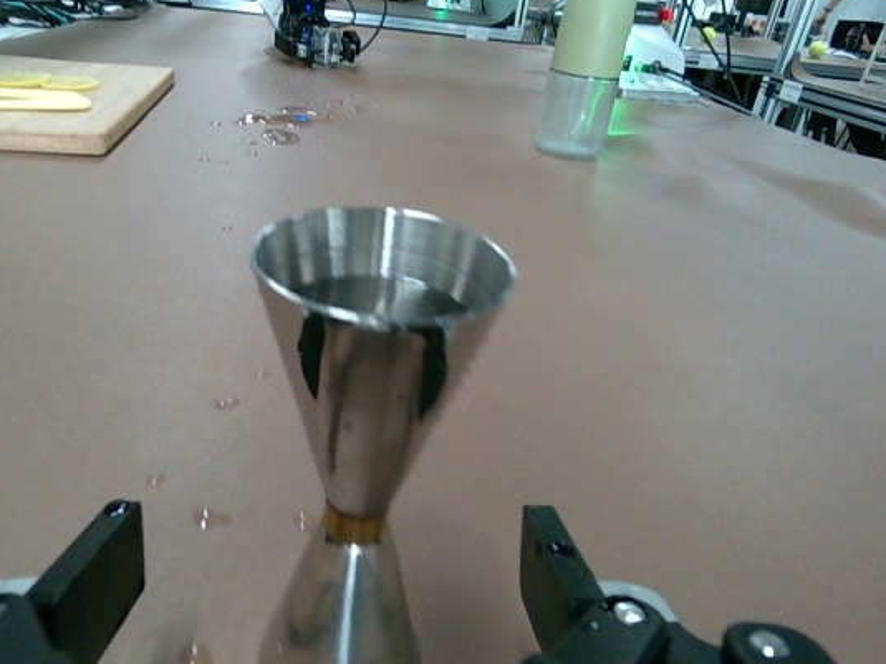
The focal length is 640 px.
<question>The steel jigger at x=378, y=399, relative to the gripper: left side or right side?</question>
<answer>right</answer>
